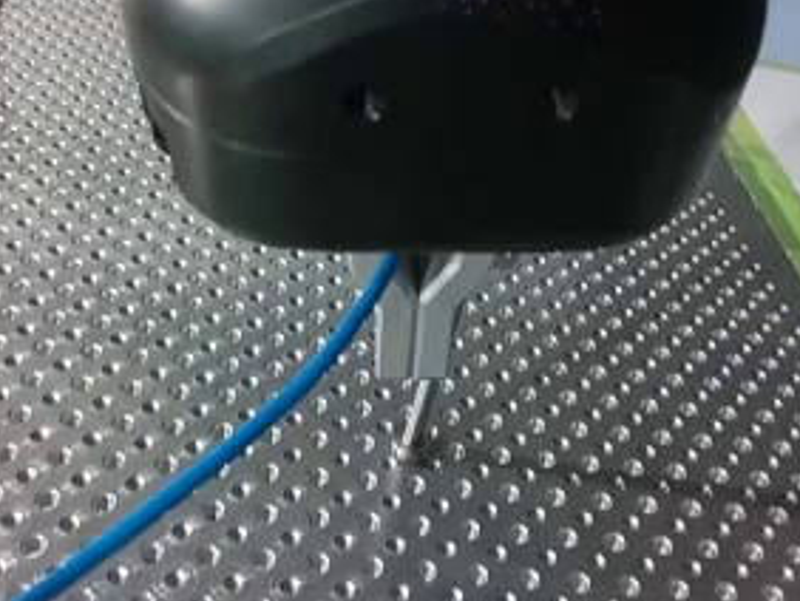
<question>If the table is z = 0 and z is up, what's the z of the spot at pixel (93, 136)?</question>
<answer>Roughly 0.0 in.</answer>
